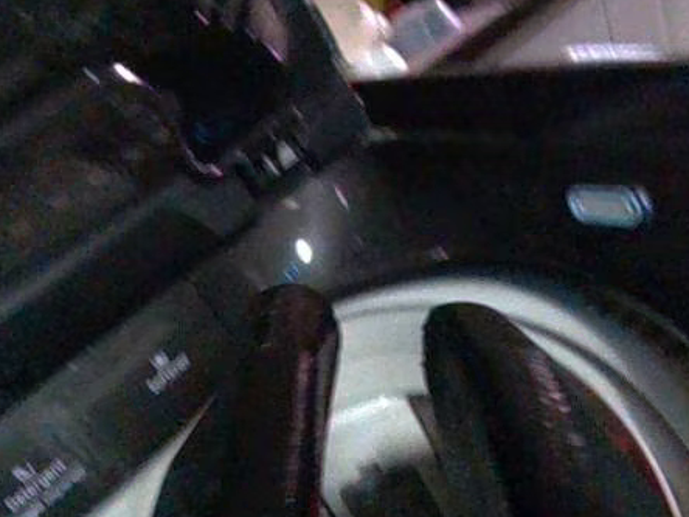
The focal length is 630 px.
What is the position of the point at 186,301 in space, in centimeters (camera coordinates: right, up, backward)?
(-9.2, -2.5, -36.6)

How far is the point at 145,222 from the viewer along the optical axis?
33.8 centimetres

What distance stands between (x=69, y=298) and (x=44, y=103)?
0.334ft

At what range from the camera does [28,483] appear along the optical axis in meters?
0.353

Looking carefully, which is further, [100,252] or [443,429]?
[100,252]

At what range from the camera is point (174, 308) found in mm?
364

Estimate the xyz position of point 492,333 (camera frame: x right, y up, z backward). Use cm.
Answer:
(2.0, -1.0, -8.5)

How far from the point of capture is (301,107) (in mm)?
355

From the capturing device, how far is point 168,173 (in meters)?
0.334

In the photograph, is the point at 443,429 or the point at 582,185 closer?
the point at 443,429

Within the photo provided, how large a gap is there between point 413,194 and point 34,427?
0.256 meters

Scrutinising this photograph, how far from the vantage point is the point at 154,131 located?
32.3 centimetres

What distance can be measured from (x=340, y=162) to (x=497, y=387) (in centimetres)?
31.5

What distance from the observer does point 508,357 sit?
7.8 centimetres

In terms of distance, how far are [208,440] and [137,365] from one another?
31.9 centimetres

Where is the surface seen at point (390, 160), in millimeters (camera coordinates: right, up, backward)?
(28, 60, -386)

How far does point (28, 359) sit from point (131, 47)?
17.2cm

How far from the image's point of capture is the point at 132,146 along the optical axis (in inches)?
12.66

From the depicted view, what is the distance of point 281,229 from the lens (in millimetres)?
377

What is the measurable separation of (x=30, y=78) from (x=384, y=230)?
0.214m

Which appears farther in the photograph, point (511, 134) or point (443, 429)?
point (511, 134)
